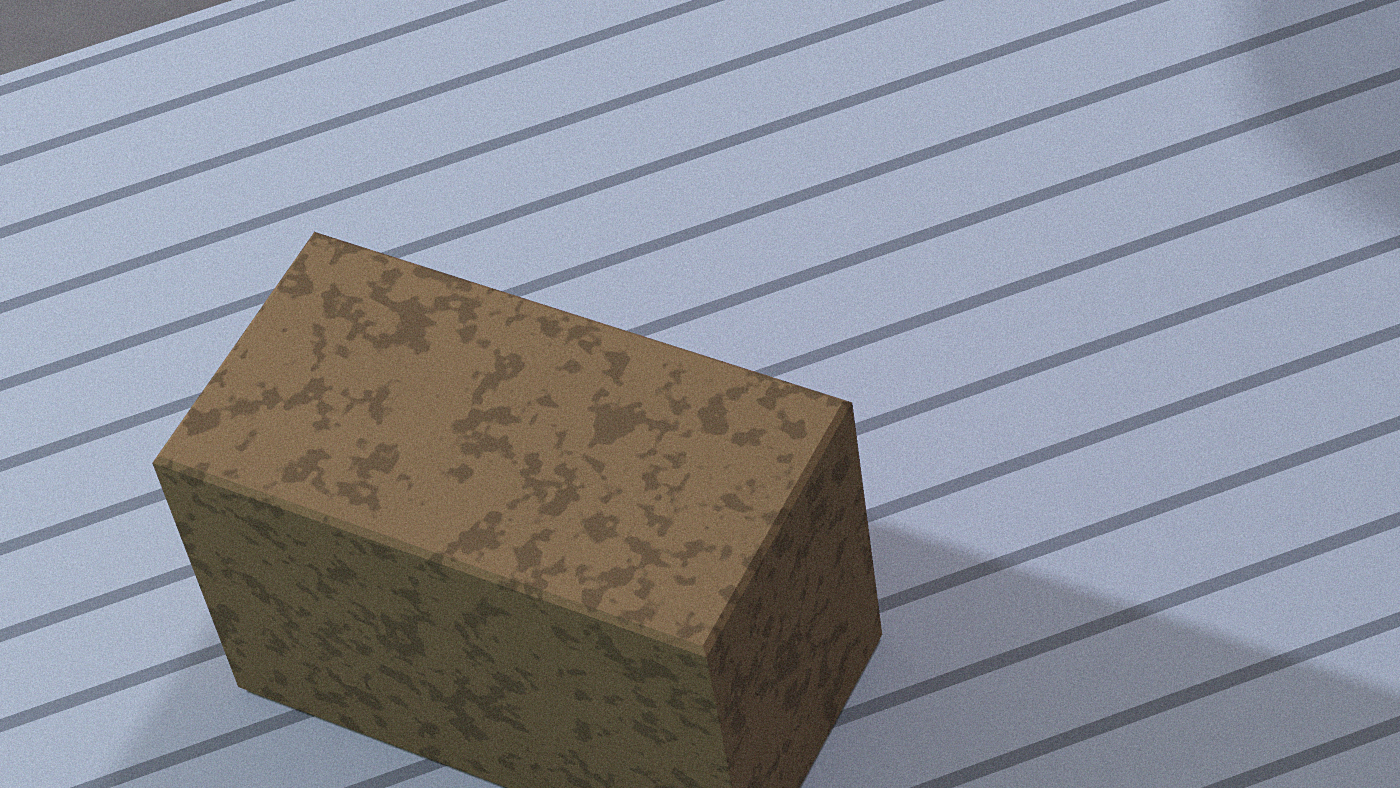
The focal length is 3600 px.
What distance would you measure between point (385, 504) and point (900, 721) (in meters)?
0.078

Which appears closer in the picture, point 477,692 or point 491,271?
point 477,692

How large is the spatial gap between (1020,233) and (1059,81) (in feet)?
0.098

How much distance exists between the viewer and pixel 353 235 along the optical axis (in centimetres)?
52.8

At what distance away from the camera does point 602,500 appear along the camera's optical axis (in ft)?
1.405

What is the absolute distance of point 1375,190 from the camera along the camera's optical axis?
0.511m

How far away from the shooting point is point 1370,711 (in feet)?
1.502

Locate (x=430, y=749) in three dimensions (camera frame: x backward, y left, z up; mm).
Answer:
(-466, 35, -46)

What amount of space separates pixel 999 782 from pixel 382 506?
0.088 metres

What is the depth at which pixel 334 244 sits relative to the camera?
0.458 meters

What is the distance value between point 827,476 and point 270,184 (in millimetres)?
136

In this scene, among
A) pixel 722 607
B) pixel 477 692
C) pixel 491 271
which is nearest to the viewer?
pixel 722 607

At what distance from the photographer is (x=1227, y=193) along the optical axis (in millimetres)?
514

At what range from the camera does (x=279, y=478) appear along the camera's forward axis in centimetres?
43.6

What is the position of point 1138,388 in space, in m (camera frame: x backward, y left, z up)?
(-0.494, -0.060, 0.001)

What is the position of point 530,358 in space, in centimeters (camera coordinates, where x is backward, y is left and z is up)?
(-44.3, 2.1, 0.4)

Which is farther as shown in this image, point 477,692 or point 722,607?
point 477,692

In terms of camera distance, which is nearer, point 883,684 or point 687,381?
point 687,381

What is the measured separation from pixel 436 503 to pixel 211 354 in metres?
0.096

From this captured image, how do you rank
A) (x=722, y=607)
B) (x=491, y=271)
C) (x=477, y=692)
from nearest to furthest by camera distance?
(x=722, y=607), (x=477, y=692), (x=491, y=271)

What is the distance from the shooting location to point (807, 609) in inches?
17.39

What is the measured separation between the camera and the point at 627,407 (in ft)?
1.432

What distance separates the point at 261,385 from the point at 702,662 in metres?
0.070
